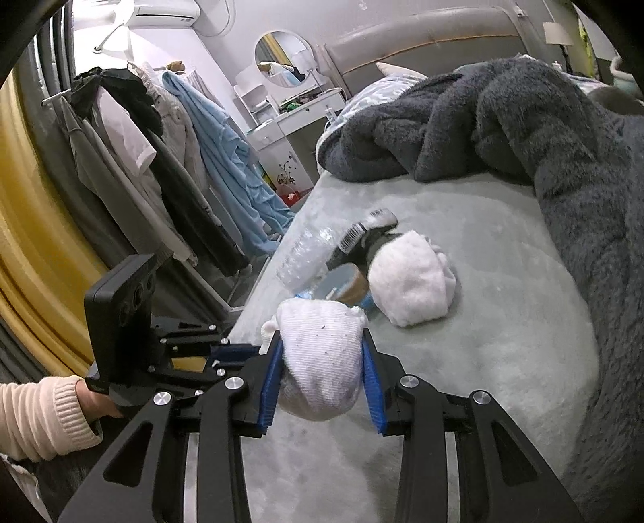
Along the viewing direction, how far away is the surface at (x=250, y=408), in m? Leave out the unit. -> 0.069
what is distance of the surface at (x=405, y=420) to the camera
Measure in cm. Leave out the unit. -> 6.1
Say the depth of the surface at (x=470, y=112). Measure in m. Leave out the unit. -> 0.222
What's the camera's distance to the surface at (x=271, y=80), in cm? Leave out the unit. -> 147.2
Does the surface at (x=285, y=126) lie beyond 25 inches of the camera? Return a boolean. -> True
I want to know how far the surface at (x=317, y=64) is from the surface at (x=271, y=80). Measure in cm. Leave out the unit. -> 41.6
